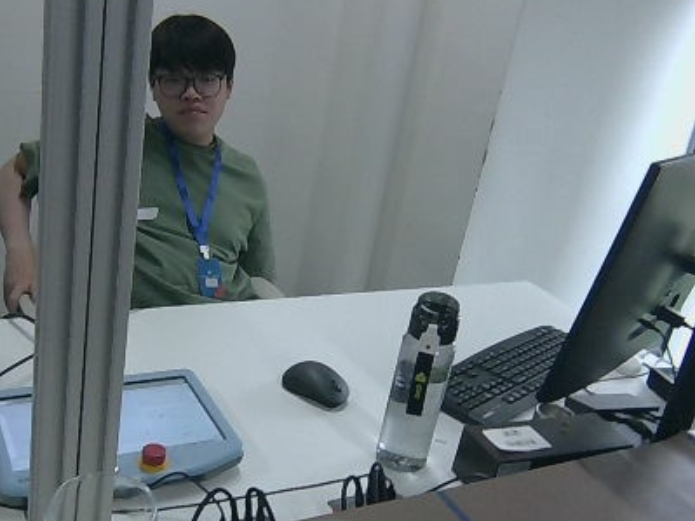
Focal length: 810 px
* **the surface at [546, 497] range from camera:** 983 millimeters
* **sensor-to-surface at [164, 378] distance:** 1237 millimeters
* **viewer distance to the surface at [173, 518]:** 934 millimeters
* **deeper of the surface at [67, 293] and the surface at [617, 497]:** the surface at [617, 497]
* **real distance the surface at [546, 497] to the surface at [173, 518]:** 448 millimeters
